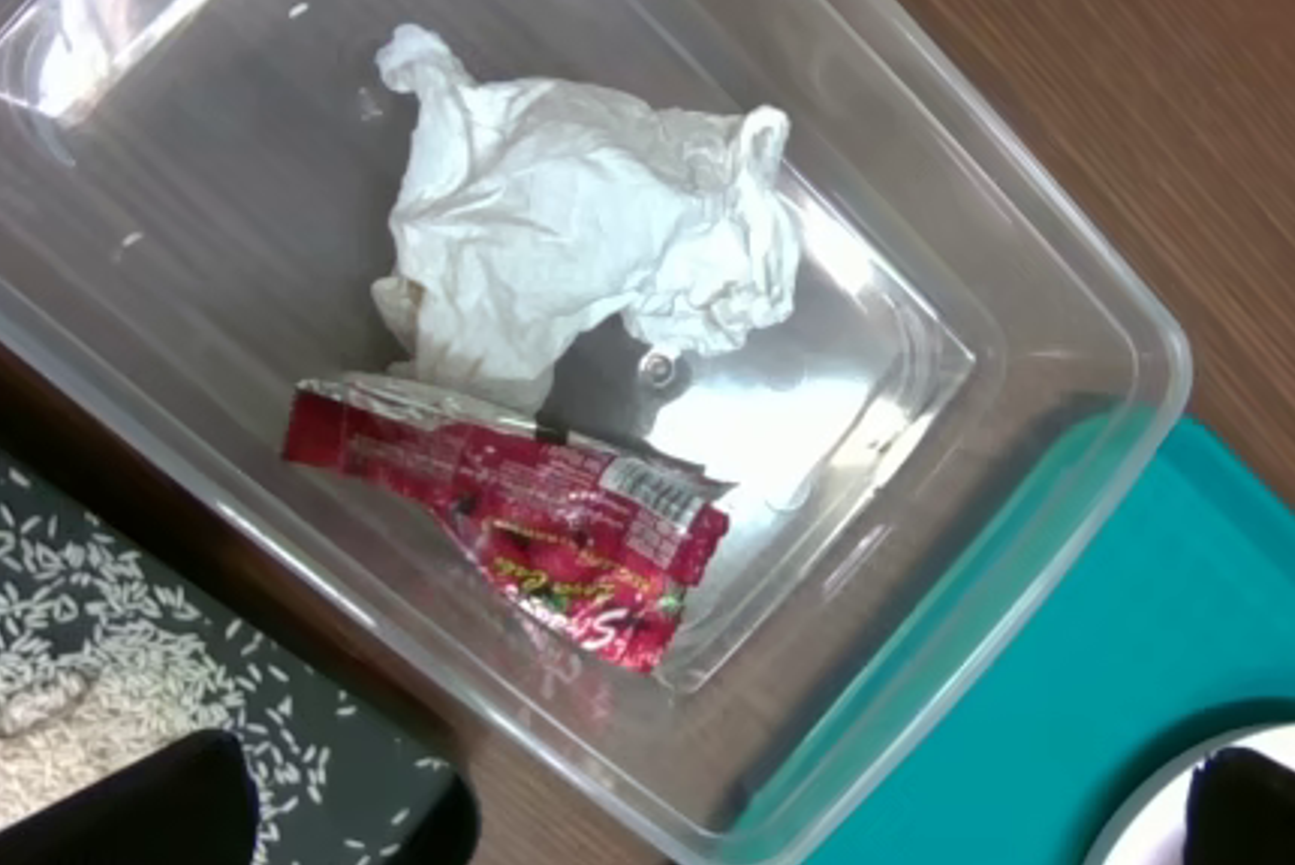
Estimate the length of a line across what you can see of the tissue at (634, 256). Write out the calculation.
Real span ≈ 11.4 cm
Endpoints: (399, 202), (792, 293)
Span in pixels = √((792 − 399)² + (293 − 202)²) = 403 px
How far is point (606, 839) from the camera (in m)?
0.343
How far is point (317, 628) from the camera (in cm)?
31.5
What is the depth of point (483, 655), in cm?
31.7
